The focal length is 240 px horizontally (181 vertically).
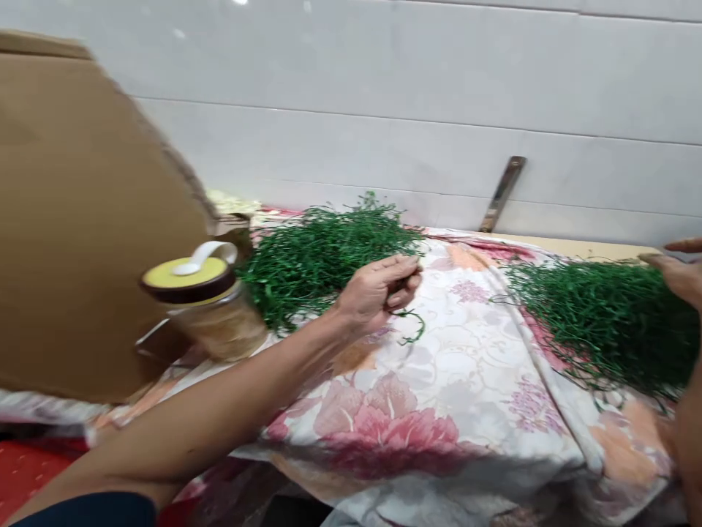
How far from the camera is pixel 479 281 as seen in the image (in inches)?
17.08

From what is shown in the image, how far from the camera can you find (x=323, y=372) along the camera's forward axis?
0.330m

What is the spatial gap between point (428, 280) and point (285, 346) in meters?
0.295

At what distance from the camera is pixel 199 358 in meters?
0.392

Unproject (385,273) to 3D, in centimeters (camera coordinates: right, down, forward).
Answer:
(3.8, 1.4, 25.7)

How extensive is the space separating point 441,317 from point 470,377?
118 mm

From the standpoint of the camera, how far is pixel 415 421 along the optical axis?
0.256 meters

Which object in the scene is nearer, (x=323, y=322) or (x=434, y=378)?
(x=323, y=322)

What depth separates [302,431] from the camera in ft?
0.917

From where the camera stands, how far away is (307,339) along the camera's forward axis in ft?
0.856

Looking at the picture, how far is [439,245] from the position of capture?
559mm

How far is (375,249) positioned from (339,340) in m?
0.250

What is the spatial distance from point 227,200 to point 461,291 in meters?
0.706

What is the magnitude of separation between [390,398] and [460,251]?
0.414m

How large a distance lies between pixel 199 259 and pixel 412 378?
0.301m

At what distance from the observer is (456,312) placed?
373 mm

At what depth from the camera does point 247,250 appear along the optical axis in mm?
464

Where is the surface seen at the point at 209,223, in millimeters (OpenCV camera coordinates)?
(-189, -73, 396)

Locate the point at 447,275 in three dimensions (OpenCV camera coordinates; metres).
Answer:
(0.199, 0.033, 0.459)
